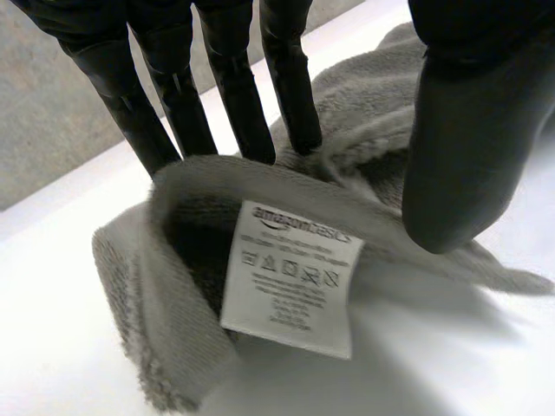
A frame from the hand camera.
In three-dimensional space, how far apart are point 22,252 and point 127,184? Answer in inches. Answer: The distance is about 5.4 inches.
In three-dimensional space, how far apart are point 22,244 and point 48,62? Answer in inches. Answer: The distance is about 11.0 inches.
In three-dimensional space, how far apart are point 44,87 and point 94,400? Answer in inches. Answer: The distance is about 19.1 inches.
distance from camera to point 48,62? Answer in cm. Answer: Roughly 50.2 centimeters from the viewpoint.
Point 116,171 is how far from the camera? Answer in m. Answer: Roughly 0.480 meters from the viewpoint.
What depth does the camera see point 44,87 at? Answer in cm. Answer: Looks like 51.1 centimeters.
